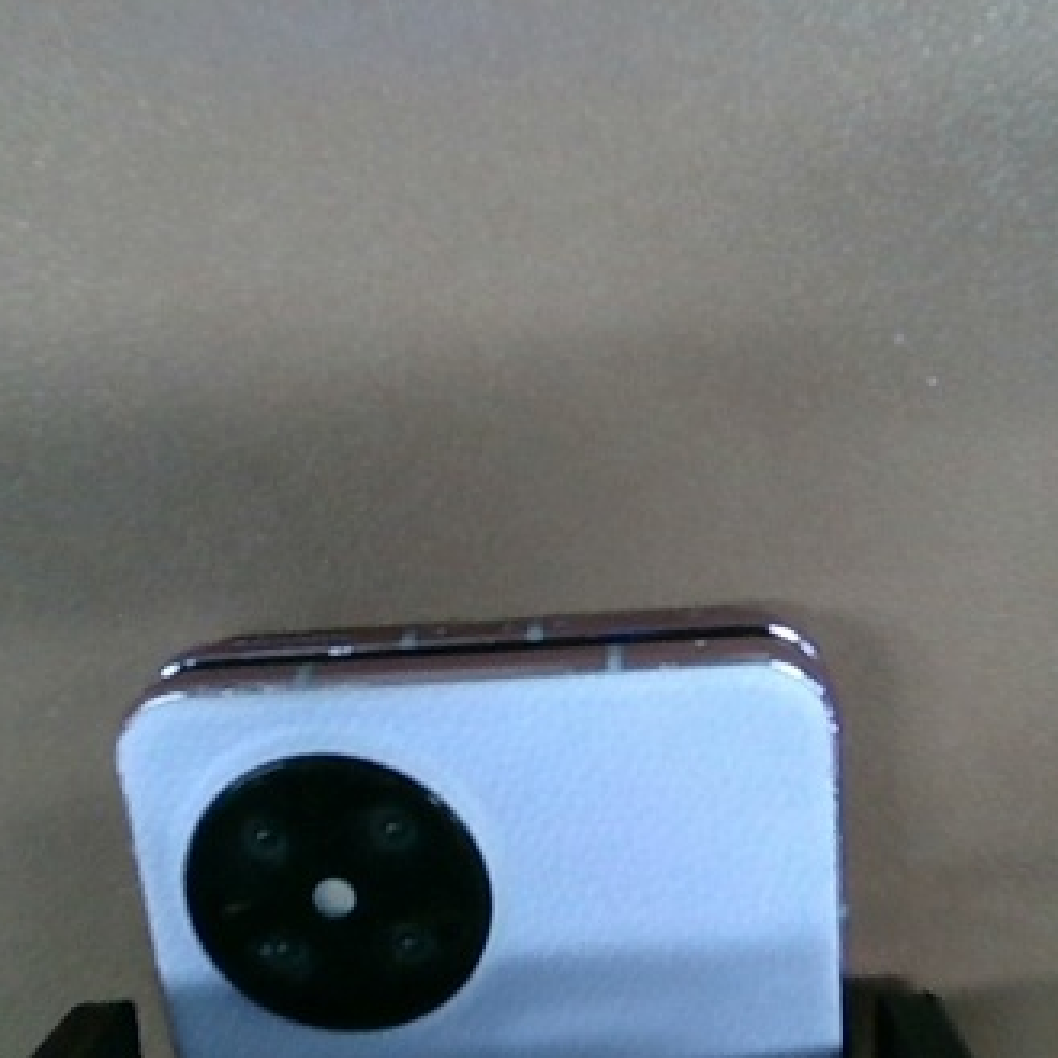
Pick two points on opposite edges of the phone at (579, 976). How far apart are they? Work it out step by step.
Real size ~ 6.8 cm
Endpoints: (165, 988), (840, 970)
Size in pixels = sqrt((840 - 165)**2 + (988 - 970)**2) = 675 px
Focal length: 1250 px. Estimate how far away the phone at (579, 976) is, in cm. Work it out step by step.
Depth = focal length * real size / size in pixels = 1250 * 6.8 / 675 = 12.6 cm
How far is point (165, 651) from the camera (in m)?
0.137
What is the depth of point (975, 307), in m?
0.122
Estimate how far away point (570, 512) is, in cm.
13.0
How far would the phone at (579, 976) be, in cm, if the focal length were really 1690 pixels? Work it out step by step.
Depth = focal length * real size / size in pixels = 1690 * 6.8 / 675 = 17.0 cm
